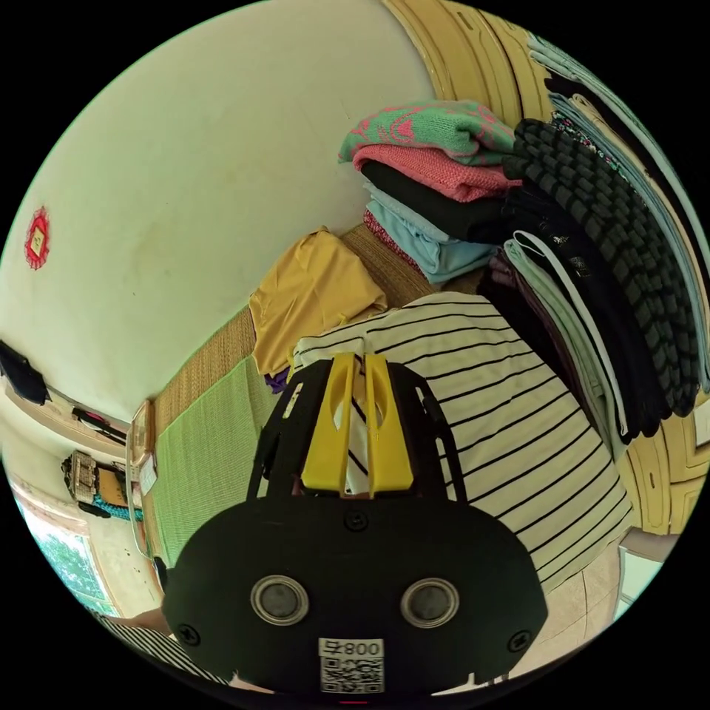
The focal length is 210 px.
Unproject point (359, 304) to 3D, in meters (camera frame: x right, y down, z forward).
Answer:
(0.001, -0.103, 0.381)

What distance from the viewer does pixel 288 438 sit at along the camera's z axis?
0.229 feet

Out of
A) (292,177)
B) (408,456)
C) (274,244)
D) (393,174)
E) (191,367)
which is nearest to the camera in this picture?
(408,456)

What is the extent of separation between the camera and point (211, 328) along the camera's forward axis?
0.74 metres

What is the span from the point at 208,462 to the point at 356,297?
2.192 ft

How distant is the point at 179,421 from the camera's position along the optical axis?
0.66 metres

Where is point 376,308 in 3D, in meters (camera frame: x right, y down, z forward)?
(0.033, -0.097, 0.383)

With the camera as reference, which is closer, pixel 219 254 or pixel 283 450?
pixel 283 450

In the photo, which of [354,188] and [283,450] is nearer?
[283,450]

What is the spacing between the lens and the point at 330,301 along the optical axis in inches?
16.61

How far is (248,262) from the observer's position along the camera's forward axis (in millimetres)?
622

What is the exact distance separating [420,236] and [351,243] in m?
0.28

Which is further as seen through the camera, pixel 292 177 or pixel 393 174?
pixel 292 177

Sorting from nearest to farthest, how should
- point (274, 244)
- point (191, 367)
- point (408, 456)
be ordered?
point (408, 456)
point (274, 244)
point (191, 367)

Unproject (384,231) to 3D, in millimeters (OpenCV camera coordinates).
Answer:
(71, -347, 499)

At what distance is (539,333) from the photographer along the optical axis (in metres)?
0.24

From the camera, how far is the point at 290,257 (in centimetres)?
53.5

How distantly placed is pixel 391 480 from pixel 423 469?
11mm

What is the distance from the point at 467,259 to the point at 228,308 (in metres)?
0.82

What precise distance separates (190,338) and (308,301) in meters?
0.68

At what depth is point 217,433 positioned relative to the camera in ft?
1.79

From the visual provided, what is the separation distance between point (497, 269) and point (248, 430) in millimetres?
659

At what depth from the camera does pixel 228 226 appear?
49.6cm
